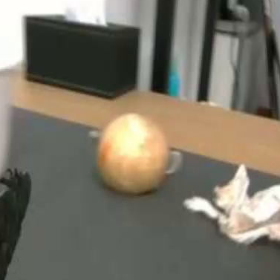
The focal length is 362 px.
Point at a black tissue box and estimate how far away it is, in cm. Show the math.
Position in the image: (82, 55)
Opposite edges: (25, 48), (138, 65)
Span in the image = √((138 − 25)² + (65 − 48)²) = 114 px
Real span ≈ 22.9 cm
Depth = focal length × real span ÷ span in the image = 362 × 22.9 ÷ 114 = 72.7 cm
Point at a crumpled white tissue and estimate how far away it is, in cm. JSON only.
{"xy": [270, 215], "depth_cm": 32.8}
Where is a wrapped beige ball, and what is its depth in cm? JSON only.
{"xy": [133, 154], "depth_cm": 36.2}
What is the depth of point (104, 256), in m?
0.289
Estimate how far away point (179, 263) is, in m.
0.293
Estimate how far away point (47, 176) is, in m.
0.385
